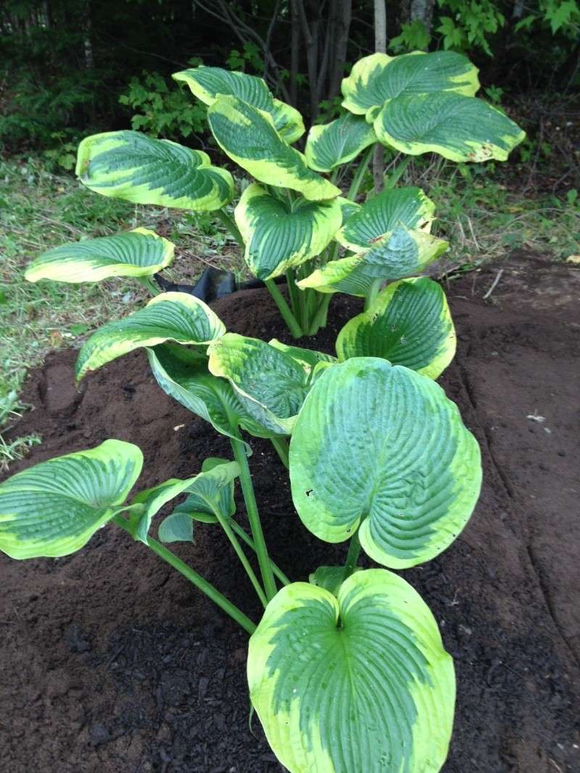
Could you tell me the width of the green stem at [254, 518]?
Around 0.013 metres, I'd say.
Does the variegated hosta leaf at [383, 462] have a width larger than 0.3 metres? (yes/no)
no
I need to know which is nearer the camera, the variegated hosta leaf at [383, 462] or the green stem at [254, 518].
Going with the variegated hosta leaf.
